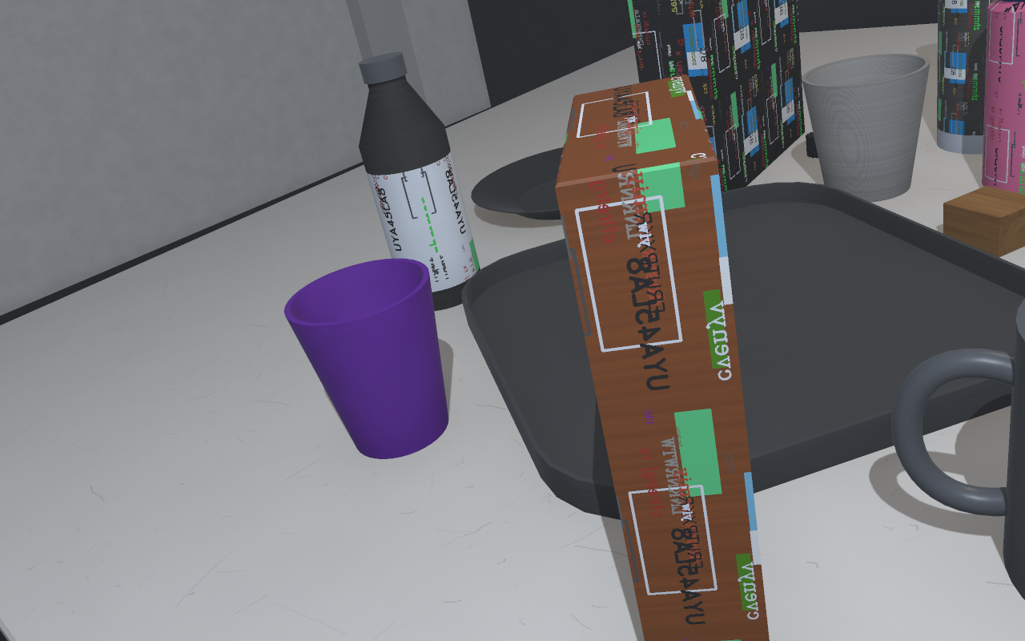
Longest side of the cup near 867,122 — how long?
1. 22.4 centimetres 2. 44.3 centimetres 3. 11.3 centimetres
3. 11.3 centimetres
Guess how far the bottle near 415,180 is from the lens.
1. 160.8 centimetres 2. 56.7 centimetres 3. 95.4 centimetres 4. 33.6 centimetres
2. 56.7 centimetres
